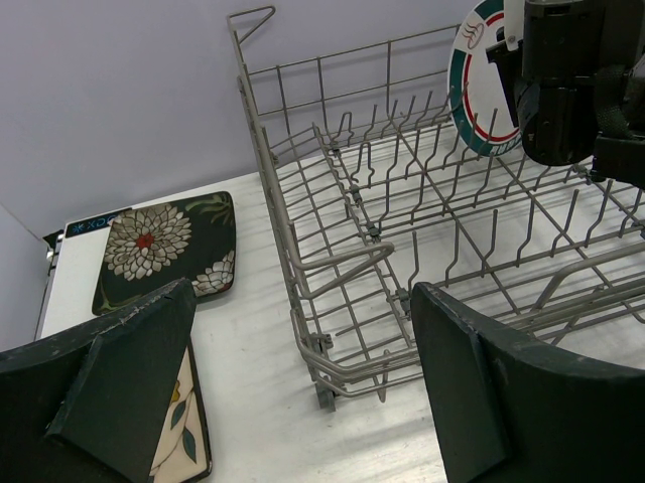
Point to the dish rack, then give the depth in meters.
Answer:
[332, 231], 0.552 meters

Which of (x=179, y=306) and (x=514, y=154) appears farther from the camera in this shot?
(x=514, y=154)

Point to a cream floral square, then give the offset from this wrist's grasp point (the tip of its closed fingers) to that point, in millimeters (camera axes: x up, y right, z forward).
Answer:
(183,423), offset (-171, -132, 264)

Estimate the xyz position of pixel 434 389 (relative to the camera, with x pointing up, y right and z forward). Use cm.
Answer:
(-4.4, 3.6, 12.0)

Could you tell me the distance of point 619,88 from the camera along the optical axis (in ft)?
0.82

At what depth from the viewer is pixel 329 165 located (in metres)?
0.64

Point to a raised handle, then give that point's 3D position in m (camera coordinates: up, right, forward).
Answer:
[252,20], at (0.295, -0.082, 0.515)

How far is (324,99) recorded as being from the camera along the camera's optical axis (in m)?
0.62

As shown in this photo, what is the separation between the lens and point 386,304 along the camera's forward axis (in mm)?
473

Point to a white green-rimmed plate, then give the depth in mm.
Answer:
(483,91), 564 mm

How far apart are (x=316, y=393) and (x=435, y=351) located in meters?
0.34

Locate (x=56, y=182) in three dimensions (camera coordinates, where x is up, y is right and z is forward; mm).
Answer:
(96, -396, 601)

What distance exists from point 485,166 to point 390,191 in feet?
0.50

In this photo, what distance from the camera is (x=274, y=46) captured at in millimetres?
548

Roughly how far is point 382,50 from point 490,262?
1.141 feet

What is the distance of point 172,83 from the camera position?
0.54 metres

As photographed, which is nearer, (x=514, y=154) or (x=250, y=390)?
(x=250, y=390)

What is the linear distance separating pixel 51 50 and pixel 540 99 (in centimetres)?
53.8

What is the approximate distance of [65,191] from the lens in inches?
24.24

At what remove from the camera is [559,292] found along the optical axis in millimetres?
462

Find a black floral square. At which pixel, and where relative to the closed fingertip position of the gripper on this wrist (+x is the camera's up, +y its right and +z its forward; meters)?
[166, 247], offset (0.014, -0.213, 0.432)

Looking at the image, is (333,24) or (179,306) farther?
(333,24)
